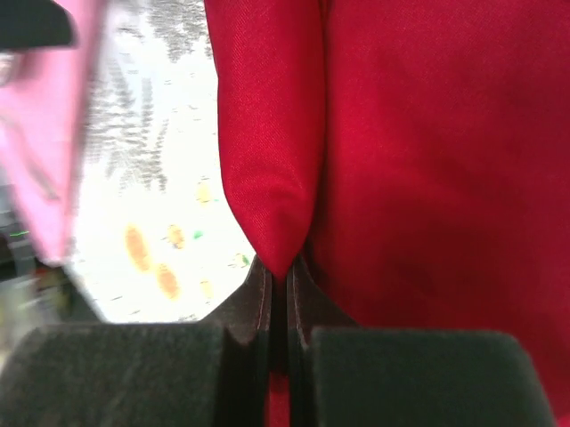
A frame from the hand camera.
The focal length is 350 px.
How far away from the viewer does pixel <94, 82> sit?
24.3 cm.
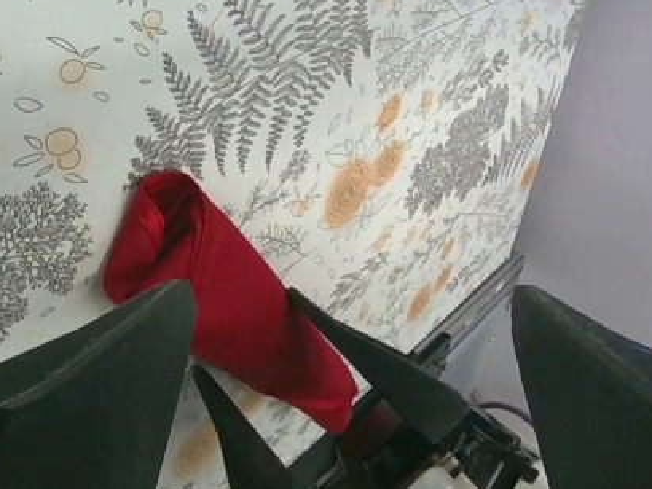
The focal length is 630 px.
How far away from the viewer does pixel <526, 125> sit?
59.4 cm.
